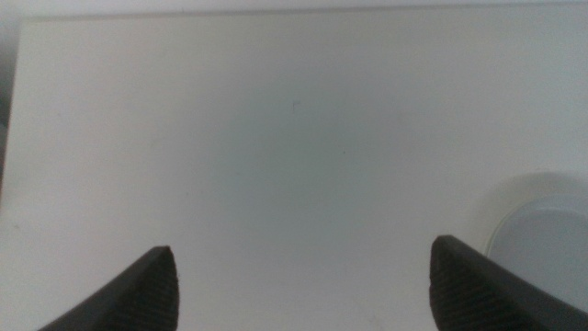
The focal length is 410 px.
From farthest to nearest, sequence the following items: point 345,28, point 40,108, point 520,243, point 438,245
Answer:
point 345,28 > point 40,108 > point 520,243 > point 438,245

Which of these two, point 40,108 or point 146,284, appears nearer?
point 146,284

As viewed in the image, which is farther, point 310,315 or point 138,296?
point 310,315

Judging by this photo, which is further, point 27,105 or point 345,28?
point 345,28

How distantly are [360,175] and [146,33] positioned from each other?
0.292 m

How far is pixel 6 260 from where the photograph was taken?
378 millimetres

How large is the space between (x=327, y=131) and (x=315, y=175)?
2.10 inches

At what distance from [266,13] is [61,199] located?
11.87 inches

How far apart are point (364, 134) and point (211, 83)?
177 millimetres

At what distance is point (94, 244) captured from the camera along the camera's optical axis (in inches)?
15.27

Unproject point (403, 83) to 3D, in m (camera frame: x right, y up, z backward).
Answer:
(0.120, 0.096, -0.476)

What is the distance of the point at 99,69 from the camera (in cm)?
45.9

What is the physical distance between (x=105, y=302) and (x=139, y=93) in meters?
0.404

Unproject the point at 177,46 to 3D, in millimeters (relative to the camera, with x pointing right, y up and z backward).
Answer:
(-138, 138, -476)

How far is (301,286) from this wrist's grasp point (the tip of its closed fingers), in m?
0.275

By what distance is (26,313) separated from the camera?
362 mm

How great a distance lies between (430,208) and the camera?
1.379 ft

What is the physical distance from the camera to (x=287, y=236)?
399mm

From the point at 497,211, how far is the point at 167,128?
1.147ft

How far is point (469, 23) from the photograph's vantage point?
511 millimetres

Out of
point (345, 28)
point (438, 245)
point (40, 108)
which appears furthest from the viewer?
point (345, 28)

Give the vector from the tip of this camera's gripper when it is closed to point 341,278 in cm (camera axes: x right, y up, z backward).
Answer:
(3.6, -7.4, -26.9)

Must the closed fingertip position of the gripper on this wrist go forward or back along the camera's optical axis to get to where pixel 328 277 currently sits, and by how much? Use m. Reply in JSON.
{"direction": "forward", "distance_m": 0.268}

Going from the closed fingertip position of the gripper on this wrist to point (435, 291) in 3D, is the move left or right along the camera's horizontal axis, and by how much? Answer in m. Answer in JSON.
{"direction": "right", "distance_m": 0.034}

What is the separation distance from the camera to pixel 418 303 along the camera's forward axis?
1.260ft

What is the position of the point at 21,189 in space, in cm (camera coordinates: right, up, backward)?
(-26.8, -2.2, -40.4)

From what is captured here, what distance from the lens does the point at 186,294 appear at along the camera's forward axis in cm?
37.3
